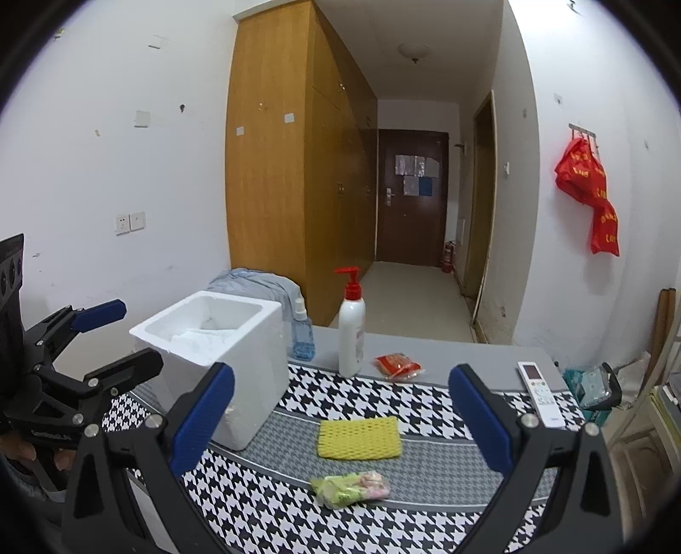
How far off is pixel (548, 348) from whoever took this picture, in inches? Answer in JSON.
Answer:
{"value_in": 45.6}
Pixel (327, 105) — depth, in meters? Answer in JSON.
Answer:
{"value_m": 1.512}
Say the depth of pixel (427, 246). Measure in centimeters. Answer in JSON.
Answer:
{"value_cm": 370.4}
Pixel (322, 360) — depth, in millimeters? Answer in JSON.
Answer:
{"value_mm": 514}
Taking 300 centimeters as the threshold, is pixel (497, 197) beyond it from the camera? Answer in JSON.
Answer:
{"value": false}
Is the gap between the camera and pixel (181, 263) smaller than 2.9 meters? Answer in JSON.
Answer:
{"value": true}
